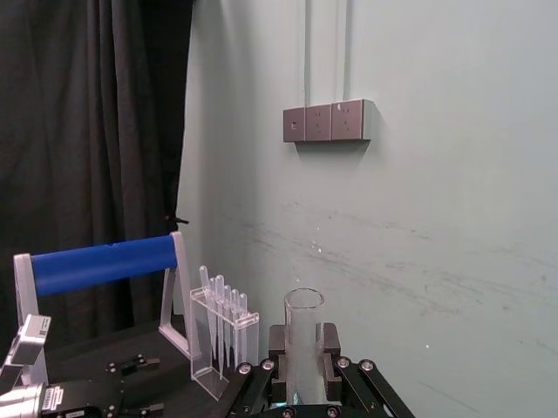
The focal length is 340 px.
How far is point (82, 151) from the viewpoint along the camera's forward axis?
1068mm

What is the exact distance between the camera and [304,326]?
146 mm

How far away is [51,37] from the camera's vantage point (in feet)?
3.441

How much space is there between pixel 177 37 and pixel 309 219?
82.5cm

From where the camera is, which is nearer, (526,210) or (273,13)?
(526,210)

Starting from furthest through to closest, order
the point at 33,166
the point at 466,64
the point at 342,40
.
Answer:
1. the point at 33,166
2. the point at 342,40
3. the point at 466,64

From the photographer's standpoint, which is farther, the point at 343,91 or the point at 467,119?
the point at 343,91

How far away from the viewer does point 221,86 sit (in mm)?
1207

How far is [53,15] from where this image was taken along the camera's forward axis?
41.14 inches

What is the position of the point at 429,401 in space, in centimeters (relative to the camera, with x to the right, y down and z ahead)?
(30.9, 39.5, 71.5)

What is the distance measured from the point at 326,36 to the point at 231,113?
0.458m

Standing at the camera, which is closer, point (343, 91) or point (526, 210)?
point (526, 210)

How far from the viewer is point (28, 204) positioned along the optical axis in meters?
1.093

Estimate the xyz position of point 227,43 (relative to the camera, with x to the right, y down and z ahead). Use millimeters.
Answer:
(-187, -580, 1158)

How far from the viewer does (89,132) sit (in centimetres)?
105.1

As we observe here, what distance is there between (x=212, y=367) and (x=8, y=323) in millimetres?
857

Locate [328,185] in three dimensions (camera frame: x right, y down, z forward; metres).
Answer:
(0.116, -0.073, 0.873)

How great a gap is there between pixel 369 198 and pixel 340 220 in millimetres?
103

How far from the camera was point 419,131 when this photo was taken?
678mm

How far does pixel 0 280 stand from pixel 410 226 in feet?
4.068

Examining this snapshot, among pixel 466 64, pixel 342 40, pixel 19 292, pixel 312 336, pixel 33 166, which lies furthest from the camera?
pixel 33 166

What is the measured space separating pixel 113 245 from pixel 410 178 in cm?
60.3

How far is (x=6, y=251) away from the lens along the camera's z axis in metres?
1.085
